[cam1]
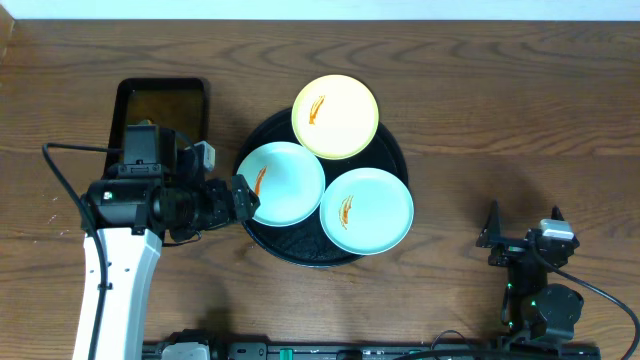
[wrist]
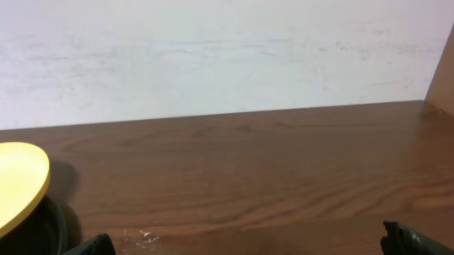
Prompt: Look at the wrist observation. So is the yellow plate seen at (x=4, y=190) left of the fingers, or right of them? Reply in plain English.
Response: For the yellow plate seen at (x=4, y=190), it's left.

